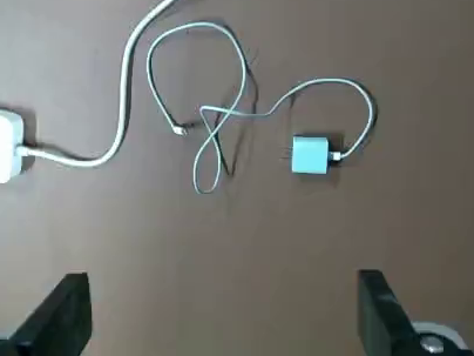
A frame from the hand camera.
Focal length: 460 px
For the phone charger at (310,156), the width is 0.047 m.
